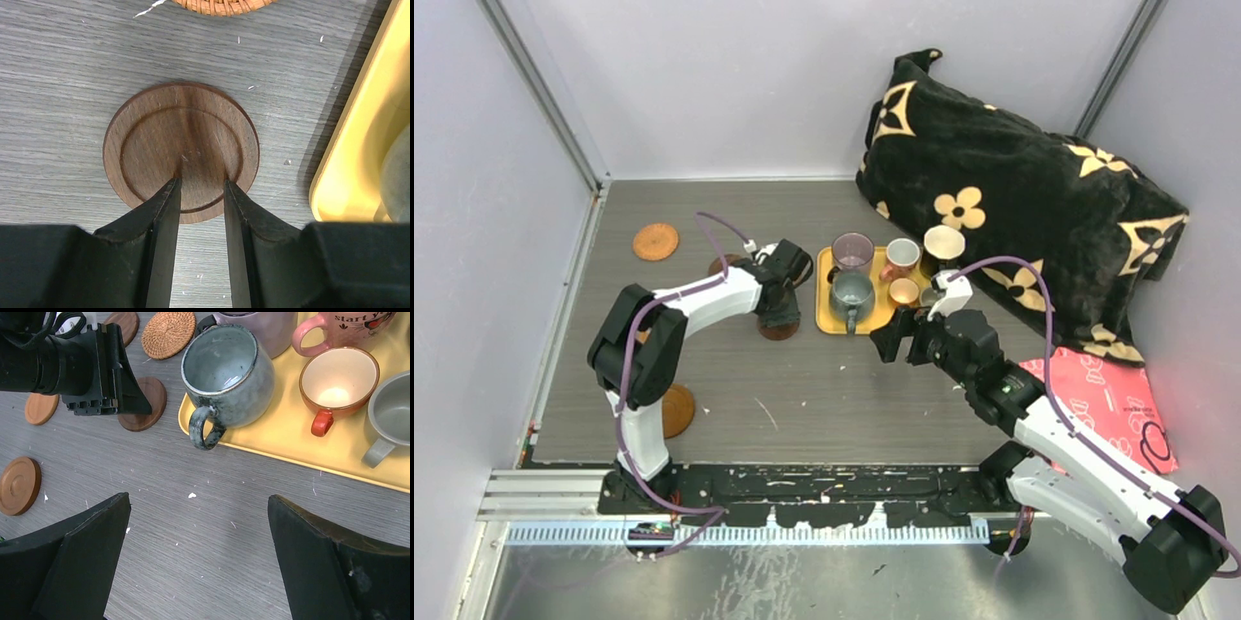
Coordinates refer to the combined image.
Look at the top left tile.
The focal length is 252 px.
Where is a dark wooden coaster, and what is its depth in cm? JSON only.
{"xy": [182, 138], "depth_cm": 13.8}
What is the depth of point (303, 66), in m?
0.132
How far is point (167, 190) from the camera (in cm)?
11.9
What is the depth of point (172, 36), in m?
0.121
